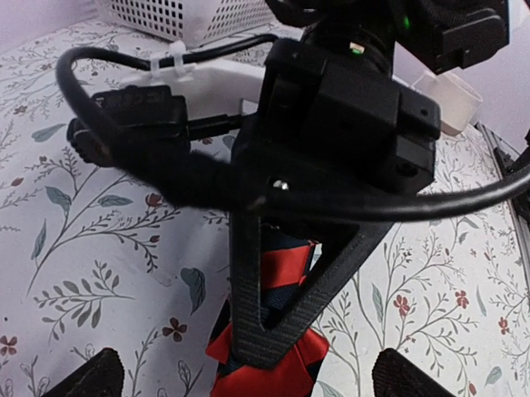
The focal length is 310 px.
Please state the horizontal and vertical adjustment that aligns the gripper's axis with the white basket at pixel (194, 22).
Left 6.5 cm, then up 15.6 cm
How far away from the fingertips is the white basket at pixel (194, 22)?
Around 36.4 cm
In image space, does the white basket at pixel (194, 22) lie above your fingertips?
Yes
